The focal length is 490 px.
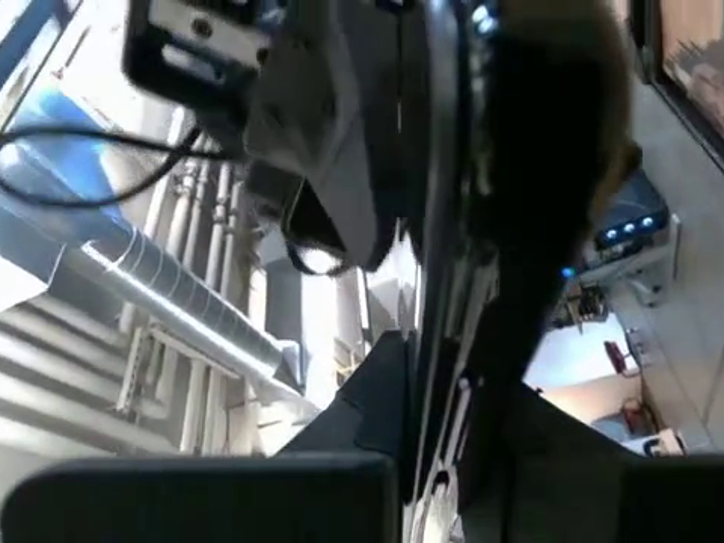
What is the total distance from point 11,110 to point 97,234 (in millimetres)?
700

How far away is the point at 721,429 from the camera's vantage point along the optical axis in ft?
12.059

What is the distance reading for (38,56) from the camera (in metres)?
2.578

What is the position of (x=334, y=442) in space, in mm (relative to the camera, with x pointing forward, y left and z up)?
(62, 3, -22)

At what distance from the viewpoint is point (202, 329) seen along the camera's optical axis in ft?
11.454

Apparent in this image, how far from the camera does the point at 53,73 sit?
2.705 m

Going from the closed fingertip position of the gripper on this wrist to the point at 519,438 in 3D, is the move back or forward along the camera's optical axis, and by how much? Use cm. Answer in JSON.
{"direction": "back", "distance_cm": 4.7}

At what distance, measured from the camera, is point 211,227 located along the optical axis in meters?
4.654

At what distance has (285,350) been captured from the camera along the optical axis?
14.649ft

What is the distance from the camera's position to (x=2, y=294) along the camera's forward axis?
235.6 cm

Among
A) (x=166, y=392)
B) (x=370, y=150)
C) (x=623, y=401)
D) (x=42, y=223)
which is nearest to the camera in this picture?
(x=370, y=150)

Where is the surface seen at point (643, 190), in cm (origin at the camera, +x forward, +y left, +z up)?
(340.2, -201.0, 57.7)

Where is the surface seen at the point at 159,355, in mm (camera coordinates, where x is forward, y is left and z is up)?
(3606, 1475, -610)

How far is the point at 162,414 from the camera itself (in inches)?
137.32

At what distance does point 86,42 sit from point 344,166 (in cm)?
356.6

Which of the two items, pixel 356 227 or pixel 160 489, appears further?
pixel 356 227

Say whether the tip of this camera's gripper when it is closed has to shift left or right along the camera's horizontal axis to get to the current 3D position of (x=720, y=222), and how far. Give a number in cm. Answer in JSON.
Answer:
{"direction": "right", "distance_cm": 187.2}

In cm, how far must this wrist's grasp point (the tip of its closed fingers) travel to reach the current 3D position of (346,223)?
4.1

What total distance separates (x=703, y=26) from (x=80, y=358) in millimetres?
3321

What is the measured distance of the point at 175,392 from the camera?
3.667m

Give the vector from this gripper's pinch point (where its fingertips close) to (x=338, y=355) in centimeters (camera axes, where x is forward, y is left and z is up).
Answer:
(495.9, 25.2, -84.5)

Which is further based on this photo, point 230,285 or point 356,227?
point 230,285

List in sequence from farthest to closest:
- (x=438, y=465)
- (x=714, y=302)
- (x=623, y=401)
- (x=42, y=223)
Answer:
1. (x=623, y=401)
2. (x=714, y=302)
3. (x=42, y=223)
4. (x=438, y=465)

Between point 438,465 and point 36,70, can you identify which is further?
point 36,70

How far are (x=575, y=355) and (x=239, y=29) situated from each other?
4905 mm

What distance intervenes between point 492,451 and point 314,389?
478.3 cm

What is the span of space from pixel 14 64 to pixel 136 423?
217.9 centimetres
